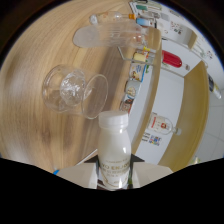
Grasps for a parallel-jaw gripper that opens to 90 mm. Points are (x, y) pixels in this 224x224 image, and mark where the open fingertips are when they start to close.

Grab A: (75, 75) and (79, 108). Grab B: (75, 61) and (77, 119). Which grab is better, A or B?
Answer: B

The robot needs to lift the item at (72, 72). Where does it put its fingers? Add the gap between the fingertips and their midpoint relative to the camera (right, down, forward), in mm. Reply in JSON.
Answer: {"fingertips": [[70, 120], [87, 65]], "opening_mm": 85, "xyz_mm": [-49, -29, 114]}

